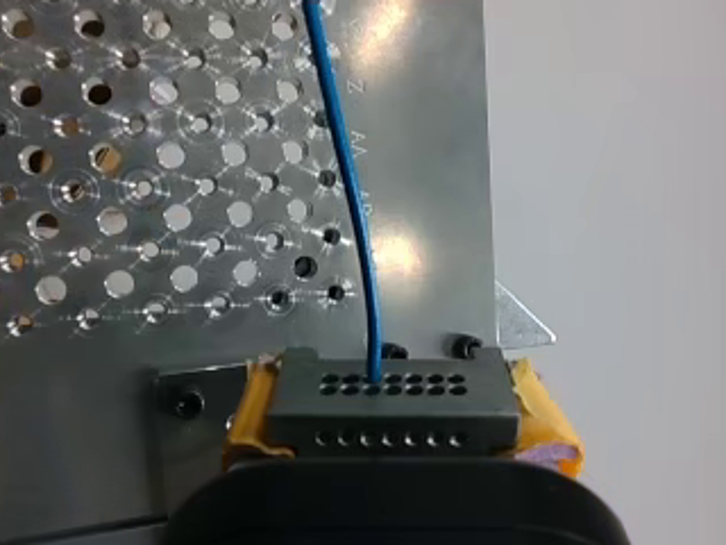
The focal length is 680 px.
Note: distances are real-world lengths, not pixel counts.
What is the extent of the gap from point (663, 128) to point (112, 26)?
0.223 metres

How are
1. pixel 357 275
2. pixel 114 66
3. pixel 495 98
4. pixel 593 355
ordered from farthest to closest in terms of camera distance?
pixel 593 355 > pixel 495 98 > pixel 357 275 > pixel 114 66

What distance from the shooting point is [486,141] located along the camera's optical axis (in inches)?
9.90

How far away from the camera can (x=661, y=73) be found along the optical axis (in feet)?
0.960

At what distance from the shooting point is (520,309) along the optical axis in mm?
277

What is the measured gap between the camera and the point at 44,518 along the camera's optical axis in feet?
0.726

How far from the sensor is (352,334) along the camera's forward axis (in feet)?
0.799

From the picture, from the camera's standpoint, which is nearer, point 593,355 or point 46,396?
point 46,396

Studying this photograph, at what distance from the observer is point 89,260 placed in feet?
0.719

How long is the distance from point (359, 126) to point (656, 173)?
0.142m

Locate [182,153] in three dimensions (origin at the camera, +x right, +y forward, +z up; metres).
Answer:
(-0.058, 0.224, 0.038)

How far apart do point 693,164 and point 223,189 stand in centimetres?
20.7

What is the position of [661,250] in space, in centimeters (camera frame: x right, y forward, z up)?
(13.3, 30.3, 1.0)

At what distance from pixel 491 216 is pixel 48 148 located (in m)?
0.150

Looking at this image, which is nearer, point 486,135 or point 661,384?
point 486,135

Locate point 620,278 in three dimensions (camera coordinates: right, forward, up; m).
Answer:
(0.113, 0.298, -0.003)

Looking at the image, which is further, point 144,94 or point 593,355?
point 593,355

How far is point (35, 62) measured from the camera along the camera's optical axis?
21.2 centimetres

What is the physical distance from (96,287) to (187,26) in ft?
0.289

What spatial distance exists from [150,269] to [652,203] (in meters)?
0.211

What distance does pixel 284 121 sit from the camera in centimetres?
23.2

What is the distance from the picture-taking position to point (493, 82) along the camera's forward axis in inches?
10.78

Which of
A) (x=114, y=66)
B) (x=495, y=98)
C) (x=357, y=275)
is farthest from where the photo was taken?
(x=495, y=98)
